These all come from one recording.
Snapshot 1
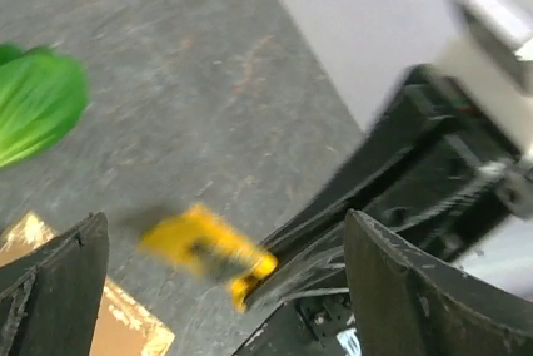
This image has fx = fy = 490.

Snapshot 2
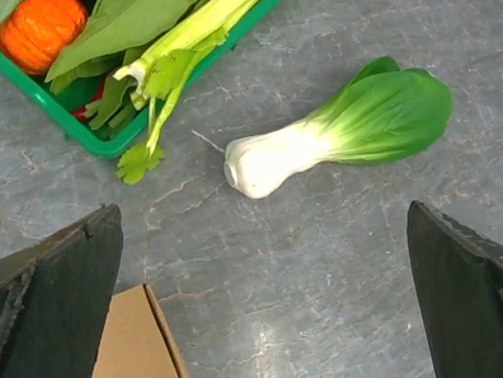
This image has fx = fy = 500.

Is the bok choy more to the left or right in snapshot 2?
right
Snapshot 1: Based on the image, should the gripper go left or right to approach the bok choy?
left
